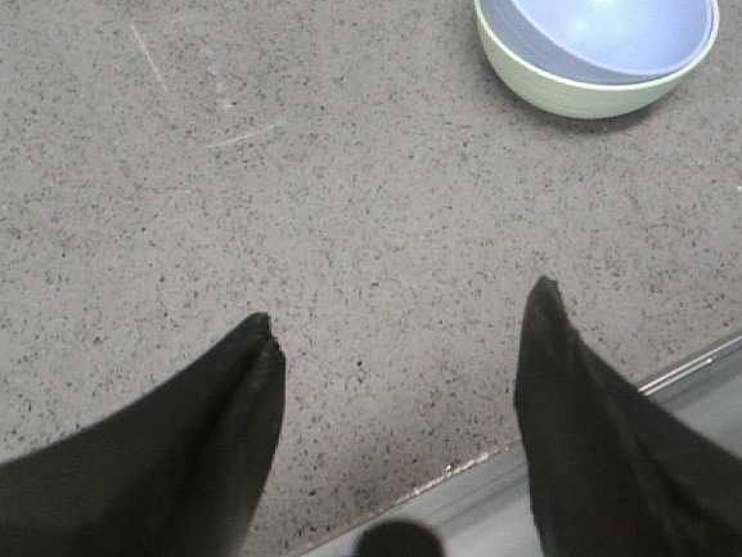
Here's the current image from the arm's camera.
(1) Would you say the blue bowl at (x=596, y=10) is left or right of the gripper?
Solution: right
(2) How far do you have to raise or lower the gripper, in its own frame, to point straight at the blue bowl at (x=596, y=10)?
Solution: 56 mm up
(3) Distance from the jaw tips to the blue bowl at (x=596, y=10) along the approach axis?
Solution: 324 mm
